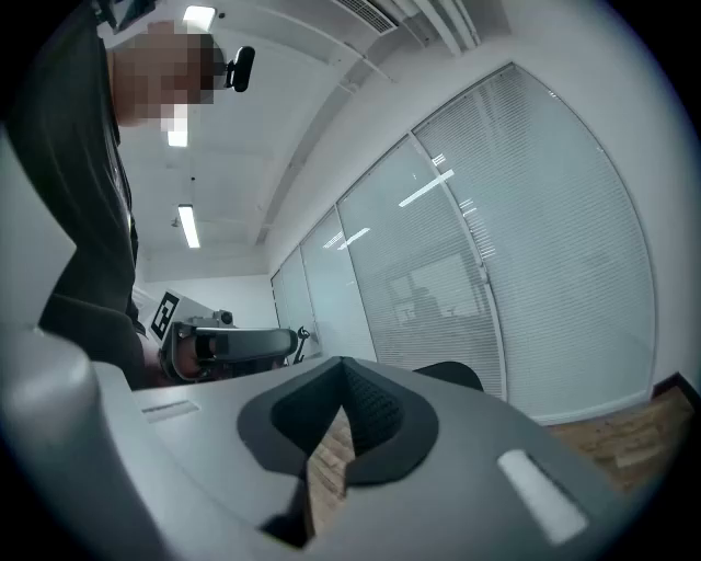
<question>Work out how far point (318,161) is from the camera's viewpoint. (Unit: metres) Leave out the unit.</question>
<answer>2.176</answer>
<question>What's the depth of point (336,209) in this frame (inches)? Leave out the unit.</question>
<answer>76.5</answer>
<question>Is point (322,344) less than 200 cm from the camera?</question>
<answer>No.</answer>
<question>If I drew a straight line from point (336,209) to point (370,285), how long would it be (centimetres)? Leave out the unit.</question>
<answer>102.5</answer>
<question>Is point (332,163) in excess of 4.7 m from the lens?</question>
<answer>No.</answer>
